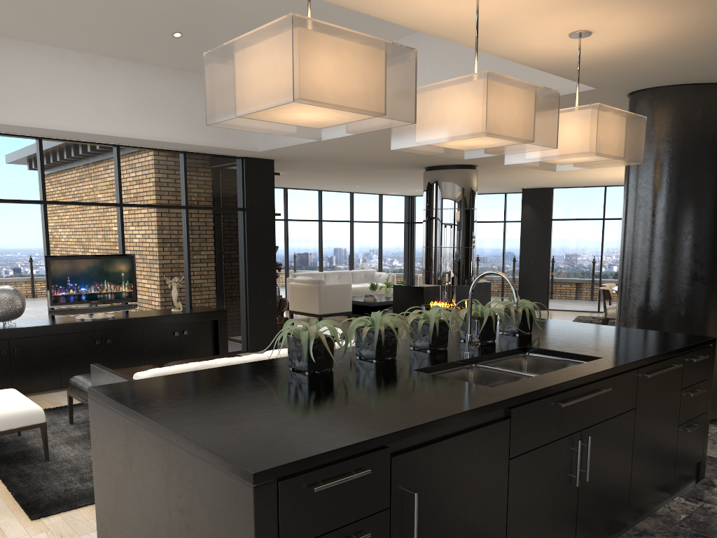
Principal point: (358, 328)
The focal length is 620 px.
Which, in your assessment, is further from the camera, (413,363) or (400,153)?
(400,153)

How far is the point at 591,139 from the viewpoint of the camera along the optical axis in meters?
3.10

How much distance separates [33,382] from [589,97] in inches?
234

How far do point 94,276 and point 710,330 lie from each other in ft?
20.0

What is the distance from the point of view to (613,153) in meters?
3.20

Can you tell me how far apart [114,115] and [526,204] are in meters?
9.67

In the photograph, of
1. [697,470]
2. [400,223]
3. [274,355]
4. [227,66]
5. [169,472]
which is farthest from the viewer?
[400,223]

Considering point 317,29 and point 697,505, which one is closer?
point 317,29

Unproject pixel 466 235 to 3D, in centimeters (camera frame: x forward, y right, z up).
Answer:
(955, 167, 143)

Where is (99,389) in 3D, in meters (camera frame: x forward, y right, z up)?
(2.33, -0.98, -0.23)

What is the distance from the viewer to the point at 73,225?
283 inches

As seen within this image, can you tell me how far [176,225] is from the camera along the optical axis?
8.04 meters

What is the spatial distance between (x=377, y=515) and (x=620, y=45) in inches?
124

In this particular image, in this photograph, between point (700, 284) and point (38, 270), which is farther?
point (38, 270)

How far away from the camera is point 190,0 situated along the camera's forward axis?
596 centimetres

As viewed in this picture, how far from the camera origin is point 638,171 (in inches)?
186

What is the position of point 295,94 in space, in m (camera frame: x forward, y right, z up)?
(1.87, -0.19, 0.70)

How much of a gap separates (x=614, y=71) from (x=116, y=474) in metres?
3.91

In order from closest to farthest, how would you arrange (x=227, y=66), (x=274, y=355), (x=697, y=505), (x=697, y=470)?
(x=227, y=66), (x=697, y=505), (x=697, y=470), (x=274, y=355)

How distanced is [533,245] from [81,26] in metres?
10.4

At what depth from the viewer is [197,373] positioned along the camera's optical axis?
2.62 metres

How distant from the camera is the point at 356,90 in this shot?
202 centimetres

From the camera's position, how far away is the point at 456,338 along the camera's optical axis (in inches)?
138
